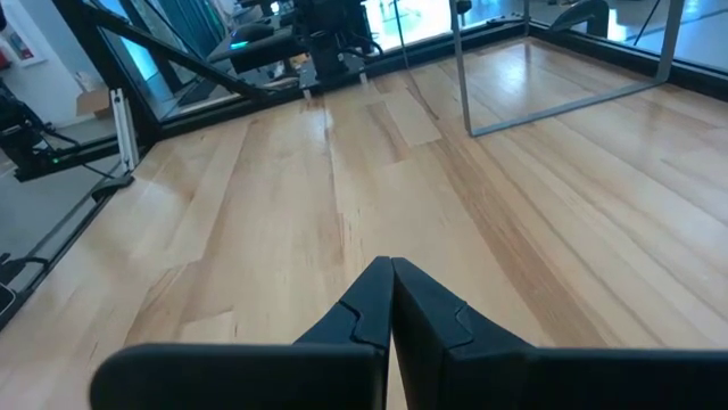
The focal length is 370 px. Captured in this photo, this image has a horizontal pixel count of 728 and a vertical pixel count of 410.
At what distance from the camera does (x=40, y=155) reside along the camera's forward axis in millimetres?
696

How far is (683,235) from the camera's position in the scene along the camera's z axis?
0.243 meters

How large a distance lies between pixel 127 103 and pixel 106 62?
71 mm

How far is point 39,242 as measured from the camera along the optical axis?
1.554ft

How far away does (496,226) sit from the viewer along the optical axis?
293mm

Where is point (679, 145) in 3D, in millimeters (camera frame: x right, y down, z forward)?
(278, -54, 317)

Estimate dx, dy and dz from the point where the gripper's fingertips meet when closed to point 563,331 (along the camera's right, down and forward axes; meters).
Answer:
(0.106, 0.053, 0.101)

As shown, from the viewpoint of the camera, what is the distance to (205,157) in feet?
1.867

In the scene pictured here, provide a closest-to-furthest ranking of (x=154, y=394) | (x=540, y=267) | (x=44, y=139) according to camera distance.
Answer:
1. (x=154, y=394)
2. (x=540, y=267)
3. (x=44, y=139)

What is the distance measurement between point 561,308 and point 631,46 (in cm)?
41.5

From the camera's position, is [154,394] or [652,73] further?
[652,73]

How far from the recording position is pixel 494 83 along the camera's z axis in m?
0.523

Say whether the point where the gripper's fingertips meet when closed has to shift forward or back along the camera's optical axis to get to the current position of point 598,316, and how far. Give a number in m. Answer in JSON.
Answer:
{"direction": "forward", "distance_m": 0.104}

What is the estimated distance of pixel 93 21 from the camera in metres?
0.581

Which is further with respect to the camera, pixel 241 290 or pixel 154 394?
pixel 241 290

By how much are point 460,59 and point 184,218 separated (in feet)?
1.154

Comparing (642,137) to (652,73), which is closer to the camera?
(642,137)

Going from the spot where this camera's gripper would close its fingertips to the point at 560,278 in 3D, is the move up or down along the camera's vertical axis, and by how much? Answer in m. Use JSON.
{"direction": "down", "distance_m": 0.028}

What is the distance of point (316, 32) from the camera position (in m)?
0.634

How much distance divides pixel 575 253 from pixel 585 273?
0.019 m

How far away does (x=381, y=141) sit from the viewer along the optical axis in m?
0.462

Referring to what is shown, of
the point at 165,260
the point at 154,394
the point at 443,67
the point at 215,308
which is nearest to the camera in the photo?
the point at 154,394

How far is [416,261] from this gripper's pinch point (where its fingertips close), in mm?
179

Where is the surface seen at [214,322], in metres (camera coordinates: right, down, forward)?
(-0.113, 0.090, 0.284)

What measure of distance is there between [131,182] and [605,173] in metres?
0.615

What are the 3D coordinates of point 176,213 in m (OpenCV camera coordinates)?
(-0.222, 0.008, 0.443)
